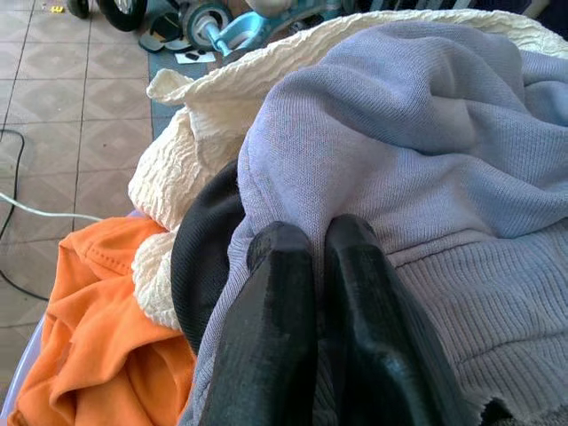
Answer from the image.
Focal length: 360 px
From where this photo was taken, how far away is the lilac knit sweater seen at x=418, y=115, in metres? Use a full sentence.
The range from the camera to the lilac knit sweater seen at x=418, y=115 is 0.111 m.
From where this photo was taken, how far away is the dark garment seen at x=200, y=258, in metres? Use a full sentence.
The range from the camera to the dark garment seen at x=200, y=258 is 0.107 m.
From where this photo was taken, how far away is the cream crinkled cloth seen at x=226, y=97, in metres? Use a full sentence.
The range from the camera to the cream crinkled cloth seen at x=226, y=97 is 0.138 m.
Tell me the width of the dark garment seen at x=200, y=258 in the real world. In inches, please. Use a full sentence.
The true width of the dark garment seen at x=200, y=258 is 0.7 in.
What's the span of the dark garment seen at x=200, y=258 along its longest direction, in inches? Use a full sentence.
Based on the photo, the length of the dark garment seen at x=200, y=258 is estimated at 2.1 in.
